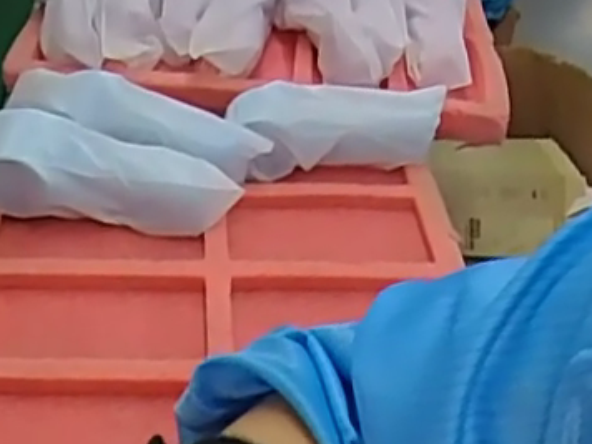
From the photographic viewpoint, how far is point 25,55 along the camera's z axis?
82.2 centimetres

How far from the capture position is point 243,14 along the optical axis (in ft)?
2.798

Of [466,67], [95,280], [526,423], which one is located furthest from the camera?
[466,67]

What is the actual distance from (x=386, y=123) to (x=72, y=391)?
0.313 m

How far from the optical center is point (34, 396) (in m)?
0.528

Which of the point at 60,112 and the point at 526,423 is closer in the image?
the point at 526,423

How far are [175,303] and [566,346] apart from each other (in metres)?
0.331

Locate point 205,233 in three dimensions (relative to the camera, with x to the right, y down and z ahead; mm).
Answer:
(-62, 8, 643)

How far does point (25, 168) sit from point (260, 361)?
28.1cm

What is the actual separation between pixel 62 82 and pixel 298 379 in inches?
15.44

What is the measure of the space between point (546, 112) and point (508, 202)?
188mm

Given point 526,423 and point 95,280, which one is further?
point 95,280

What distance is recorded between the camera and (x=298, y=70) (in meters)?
0.873

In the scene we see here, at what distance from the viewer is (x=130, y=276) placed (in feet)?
1.998

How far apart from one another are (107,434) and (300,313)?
0.151m

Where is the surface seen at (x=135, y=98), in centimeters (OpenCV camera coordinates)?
(-11.6, -8.9, 67.8)

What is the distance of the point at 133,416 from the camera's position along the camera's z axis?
527 mm

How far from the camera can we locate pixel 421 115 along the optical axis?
718 mm

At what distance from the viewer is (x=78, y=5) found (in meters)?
0.814

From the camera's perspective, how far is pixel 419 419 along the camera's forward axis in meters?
0.359

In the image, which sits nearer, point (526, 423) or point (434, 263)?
point (526, 423)

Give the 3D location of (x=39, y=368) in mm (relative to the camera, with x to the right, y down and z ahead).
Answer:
(-144, 82, 531)

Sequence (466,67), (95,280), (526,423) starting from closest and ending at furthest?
1. (526,423)
2. (95,280)
3. (466,67)
